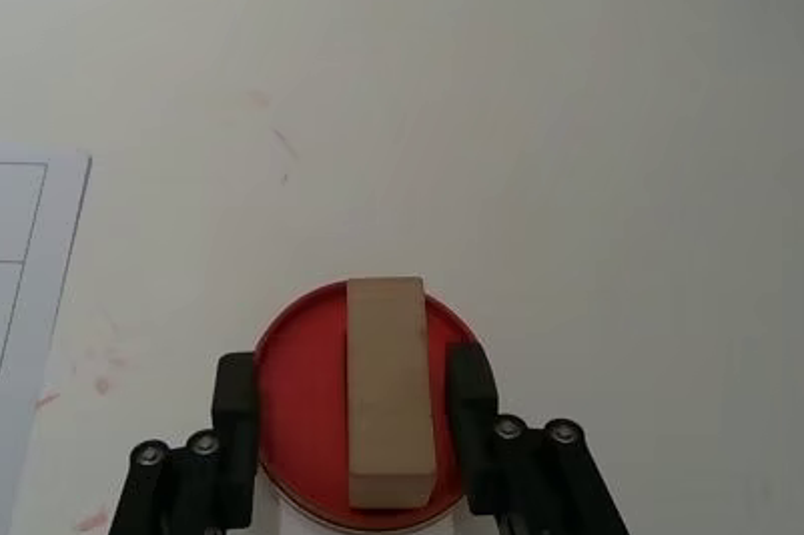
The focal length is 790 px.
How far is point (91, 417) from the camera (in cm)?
20.6
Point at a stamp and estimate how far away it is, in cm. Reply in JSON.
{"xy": [387, 395], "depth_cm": 17.5}
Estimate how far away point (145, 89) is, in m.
0.280
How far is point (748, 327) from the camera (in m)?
0.239
